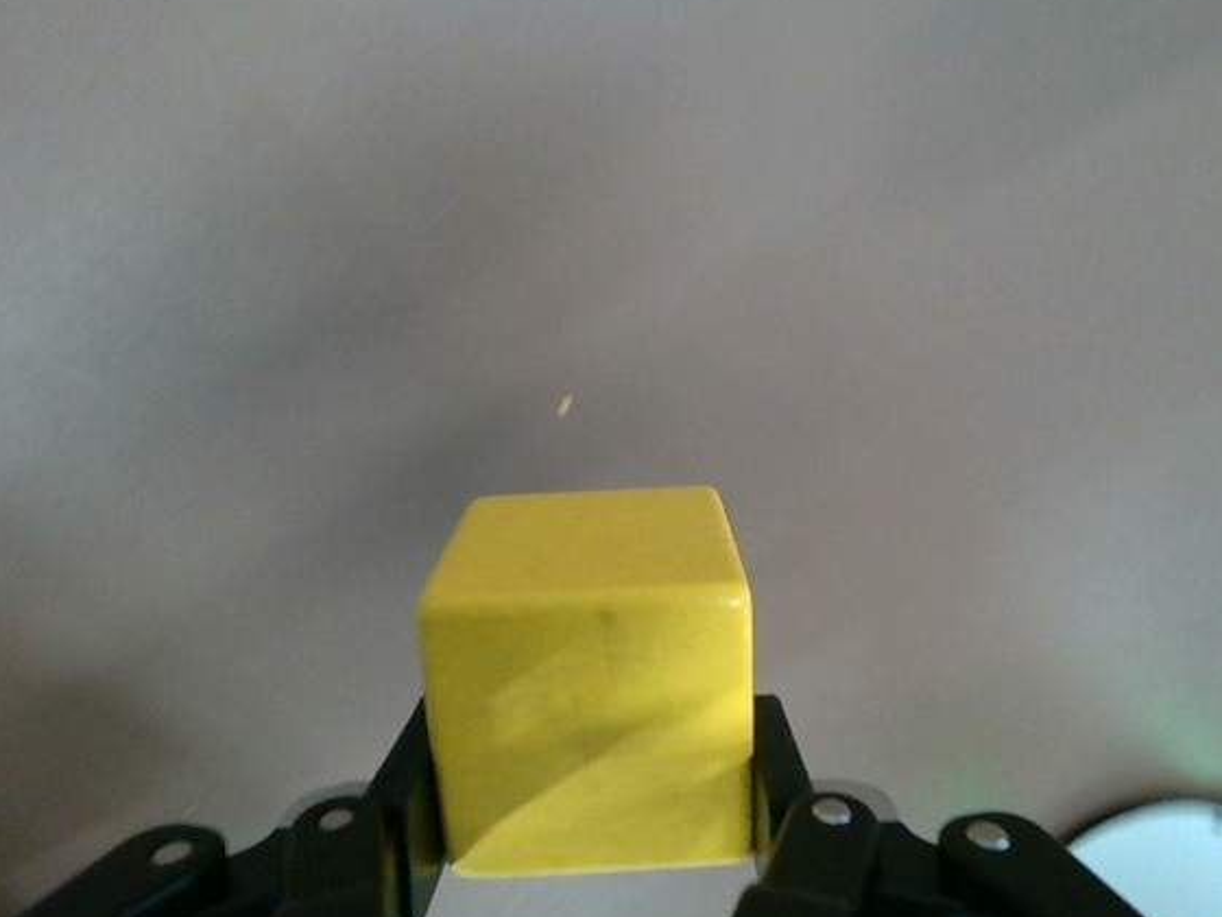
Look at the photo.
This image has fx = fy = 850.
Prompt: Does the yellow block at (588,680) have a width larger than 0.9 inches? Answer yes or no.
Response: Yes

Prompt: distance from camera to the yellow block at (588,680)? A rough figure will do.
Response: That's 5 inches.

